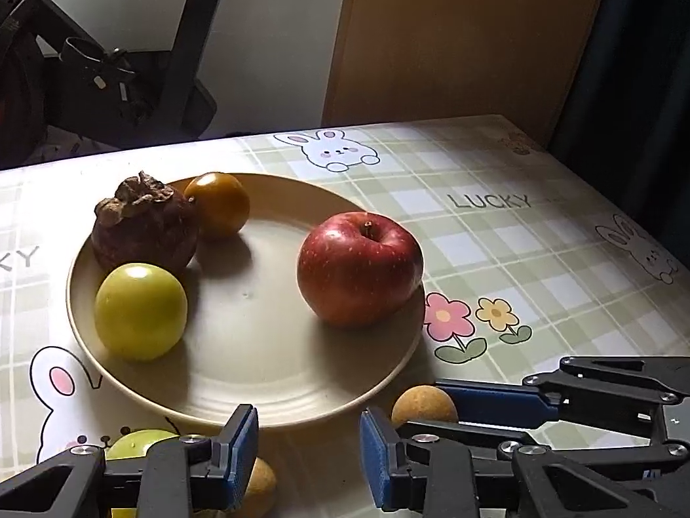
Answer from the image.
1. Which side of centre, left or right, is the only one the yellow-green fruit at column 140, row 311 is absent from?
Right
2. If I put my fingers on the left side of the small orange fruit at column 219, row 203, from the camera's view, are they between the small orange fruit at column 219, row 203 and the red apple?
No
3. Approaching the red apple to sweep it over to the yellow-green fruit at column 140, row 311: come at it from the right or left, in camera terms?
Right
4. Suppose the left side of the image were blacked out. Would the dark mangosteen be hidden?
Yes
